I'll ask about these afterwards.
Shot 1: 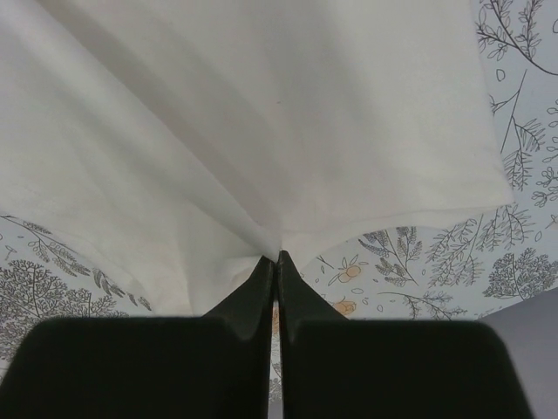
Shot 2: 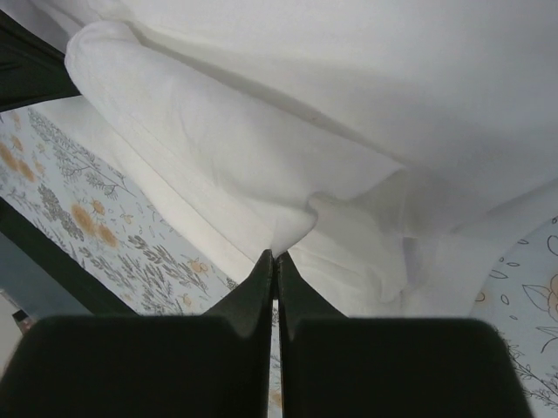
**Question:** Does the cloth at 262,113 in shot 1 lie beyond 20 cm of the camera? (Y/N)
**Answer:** N

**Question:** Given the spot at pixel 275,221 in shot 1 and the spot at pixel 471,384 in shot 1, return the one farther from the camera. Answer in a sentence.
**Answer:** I think the spot at pixel 275,221 in shot 1.

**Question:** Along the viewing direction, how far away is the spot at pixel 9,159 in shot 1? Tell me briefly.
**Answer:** Maybe 16.5 cm.

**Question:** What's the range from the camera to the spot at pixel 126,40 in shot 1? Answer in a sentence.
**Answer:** I'd estimate 14.5 cm.

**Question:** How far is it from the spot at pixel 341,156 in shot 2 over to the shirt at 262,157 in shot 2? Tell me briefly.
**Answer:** 3.8 cm

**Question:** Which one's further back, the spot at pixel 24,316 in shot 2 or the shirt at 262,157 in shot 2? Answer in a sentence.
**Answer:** It's the spot at pixel 24,316 in shot 2.

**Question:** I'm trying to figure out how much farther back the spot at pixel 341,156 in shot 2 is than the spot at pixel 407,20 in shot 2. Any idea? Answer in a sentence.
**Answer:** It's 3.3 cm deeper.

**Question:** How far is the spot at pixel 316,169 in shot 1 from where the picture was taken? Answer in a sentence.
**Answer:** It's about 19.0 cm away.

